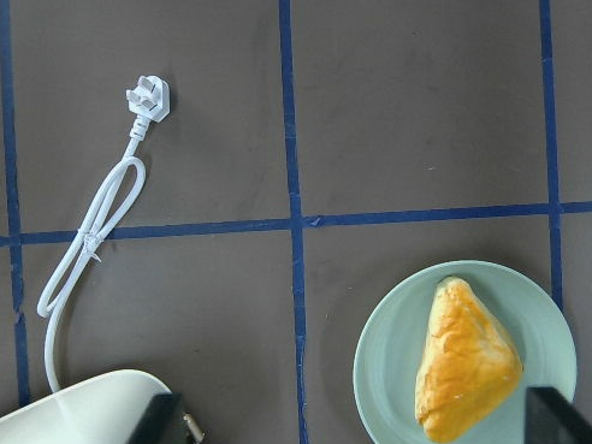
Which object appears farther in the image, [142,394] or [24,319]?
[24,319]

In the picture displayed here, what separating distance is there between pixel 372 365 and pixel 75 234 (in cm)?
28.6

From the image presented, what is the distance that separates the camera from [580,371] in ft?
1.700

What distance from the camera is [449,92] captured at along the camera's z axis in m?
0.499

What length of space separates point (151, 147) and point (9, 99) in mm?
128

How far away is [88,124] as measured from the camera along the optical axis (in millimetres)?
491

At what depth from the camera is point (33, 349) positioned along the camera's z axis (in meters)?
0.502

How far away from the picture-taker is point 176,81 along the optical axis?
49.1cm

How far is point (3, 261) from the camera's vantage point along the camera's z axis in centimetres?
49.6

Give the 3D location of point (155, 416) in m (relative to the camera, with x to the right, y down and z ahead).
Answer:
(-0.033, 0.045, 0.133)

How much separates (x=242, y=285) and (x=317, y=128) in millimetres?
156

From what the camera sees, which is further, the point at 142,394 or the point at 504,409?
the point at 504,409

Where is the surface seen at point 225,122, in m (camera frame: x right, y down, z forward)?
(-0.062, -0.089, 0.495)

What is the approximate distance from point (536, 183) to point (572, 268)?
86 millimetres

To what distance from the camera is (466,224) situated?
0.507 meters

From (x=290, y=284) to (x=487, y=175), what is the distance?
20.5cm

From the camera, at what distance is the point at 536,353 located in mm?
506

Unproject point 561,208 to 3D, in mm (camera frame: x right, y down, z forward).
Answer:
(244, -12, 509)

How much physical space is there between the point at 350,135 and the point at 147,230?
0.199m

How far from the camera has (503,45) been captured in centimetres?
49.8
